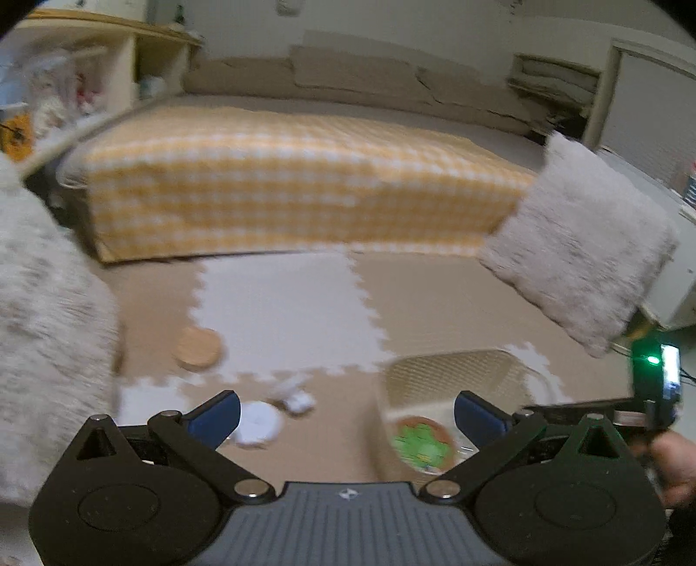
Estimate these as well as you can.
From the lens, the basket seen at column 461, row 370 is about 14.6 inches away.
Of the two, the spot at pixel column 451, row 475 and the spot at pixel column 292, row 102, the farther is the spot at pixel column 292, row 102.
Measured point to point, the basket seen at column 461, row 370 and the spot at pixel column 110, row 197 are 24.3 inches apart.
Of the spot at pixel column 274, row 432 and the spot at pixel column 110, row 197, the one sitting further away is the spot at pixel column 110, row 197.
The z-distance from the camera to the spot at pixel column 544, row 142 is 60.4 inches.
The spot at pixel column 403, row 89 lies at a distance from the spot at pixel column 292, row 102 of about 23.4 inches.
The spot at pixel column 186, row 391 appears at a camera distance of 14.4 inches.
